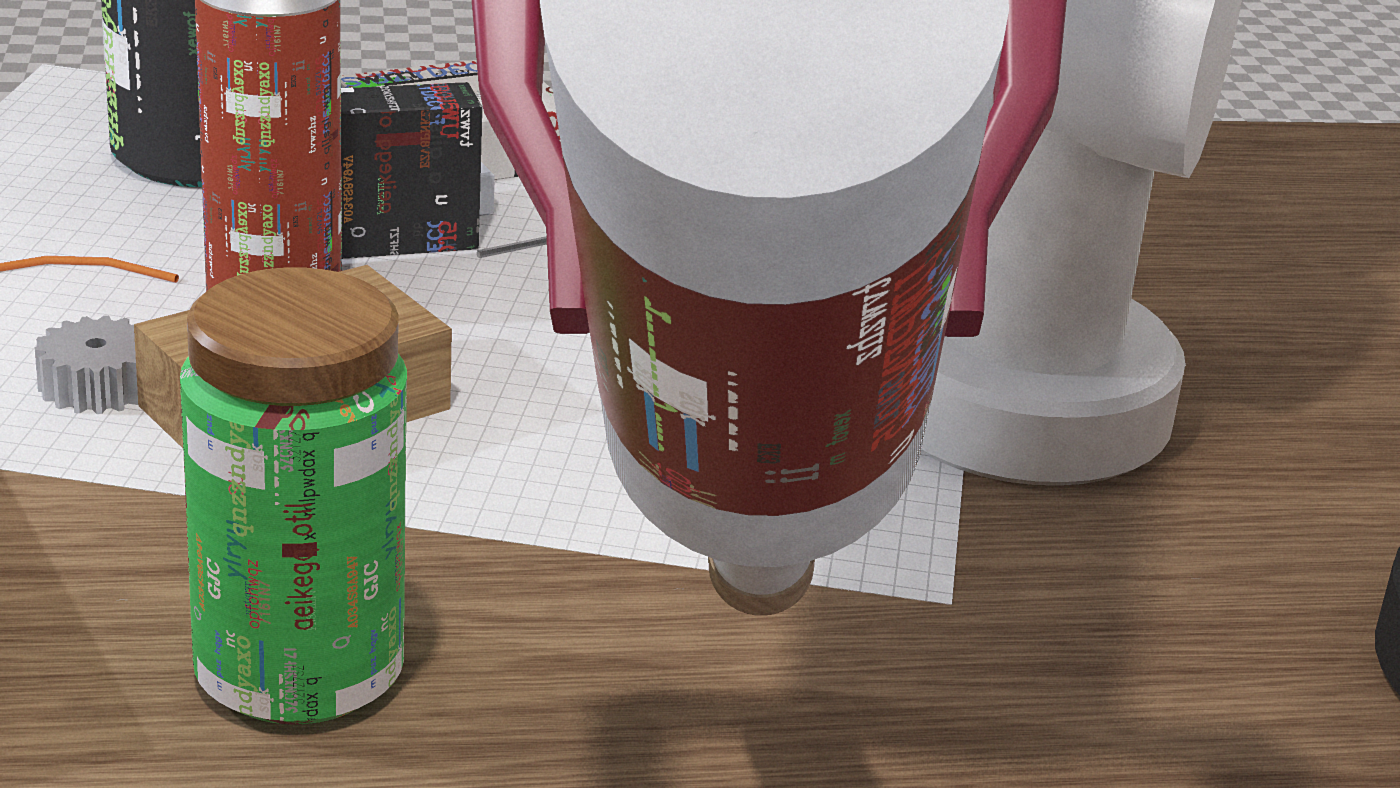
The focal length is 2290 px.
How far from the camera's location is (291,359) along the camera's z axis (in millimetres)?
619

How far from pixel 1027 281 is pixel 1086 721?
0.176 meters

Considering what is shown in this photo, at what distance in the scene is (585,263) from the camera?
431mm

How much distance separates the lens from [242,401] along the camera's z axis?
0.627m

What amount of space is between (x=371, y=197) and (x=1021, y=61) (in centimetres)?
46.2

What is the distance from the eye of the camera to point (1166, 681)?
73.2 cm

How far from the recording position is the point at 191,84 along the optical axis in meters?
0.970

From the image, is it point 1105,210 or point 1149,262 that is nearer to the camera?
point 1105,210

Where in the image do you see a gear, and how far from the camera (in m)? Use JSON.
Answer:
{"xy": [88, 365], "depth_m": 0.822}

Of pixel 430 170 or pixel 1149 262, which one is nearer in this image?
pixel 430 170

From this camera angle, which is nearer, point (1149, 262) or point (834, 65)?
point (834, 65)

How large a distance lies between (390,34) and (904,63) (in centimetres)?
257.5

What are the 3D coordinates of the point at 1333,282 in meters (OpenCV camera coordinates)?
(0.277, -0.049, 1.000)

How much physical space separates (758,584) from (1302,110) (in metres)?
2.409

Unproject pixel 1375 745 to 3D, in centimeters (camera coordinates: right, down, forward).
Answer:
(21.0, 10.9, 71.1)

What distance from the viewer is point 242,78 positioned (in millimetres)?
840

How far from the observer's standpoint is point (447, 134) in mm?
935

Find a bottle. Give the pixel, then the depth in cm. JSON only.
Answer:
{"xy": [769, 255], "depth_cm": 37.6}

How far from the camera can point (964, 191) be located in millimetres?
398
